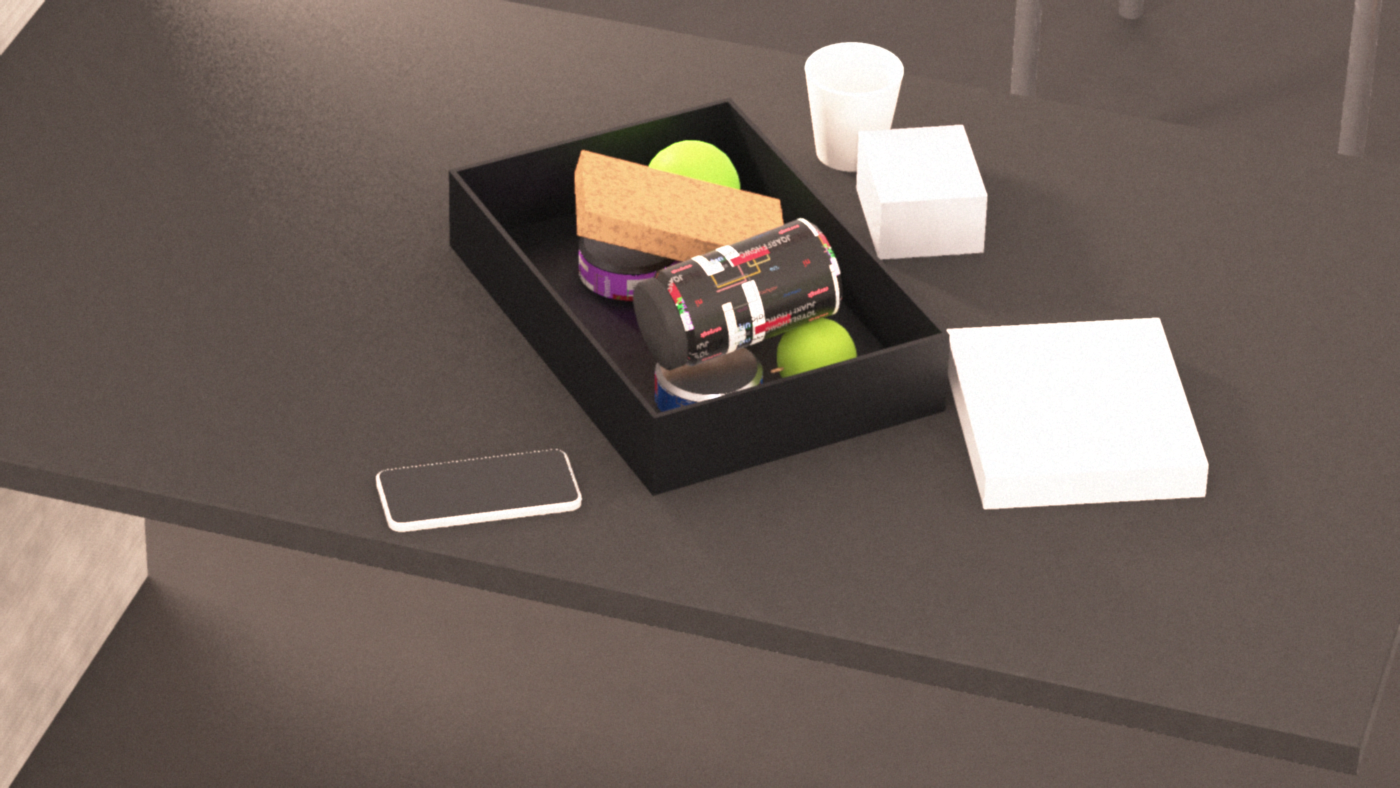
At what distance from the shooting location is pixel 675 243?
3.945 metres

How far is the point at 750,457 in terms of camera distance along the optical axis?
3.869 meters

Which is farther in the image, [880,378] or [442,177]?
[442,177]

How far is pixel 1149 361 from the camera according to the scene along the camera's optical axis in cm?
394.6

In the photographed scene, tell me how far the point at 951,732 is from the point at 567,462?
1039mm

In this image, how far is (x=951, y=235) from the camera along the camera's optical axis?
4.106 m

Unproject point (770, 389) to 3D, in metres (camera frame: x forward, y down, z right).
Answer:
(3.839, -0.003, 0.055)

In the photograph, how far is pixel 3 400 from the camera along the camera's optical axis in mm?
3927

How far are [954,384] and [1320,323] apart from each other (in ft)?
1.064

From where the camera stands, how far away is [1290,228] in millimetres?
4160

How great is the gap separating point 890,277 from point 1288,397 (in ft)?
1.092

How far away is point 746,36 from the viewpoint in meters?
5.822

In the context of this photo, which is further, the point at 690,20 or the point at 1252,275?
the point at 690,20

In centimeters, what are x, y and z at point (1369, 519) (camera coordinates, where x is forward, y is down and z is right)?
(383.7, 9.7, 51.9)

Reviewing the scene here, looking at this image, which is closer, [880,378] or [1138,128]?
[880,378]

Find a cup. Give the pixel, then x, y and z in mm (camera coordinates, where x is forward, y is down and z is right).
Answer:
(850, 98), at (4159, -248, 126)

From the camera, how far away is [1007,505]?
3838 millimetres

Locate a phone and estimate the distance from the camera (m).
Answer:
(478,490), 3.831 m

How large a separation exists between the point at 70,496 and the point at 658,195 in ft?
1.754
